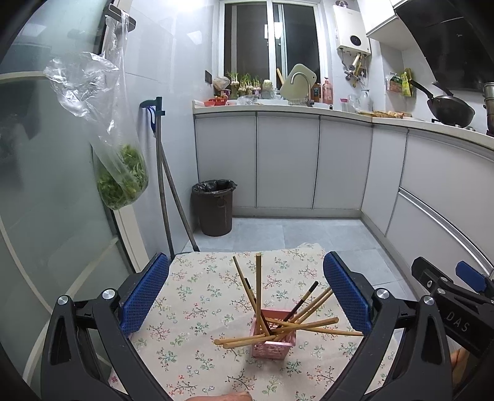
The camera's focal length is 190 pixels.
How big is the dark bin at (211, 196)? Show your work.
Real span ≈ 36.7 cm
Edges: (214, 180), (214, 236)
Apparent span = 236 - 180 = 56 px
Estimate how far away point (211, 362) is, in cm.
27.4
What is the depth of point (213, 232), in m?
1.18
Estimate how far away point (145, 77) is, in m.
0.55
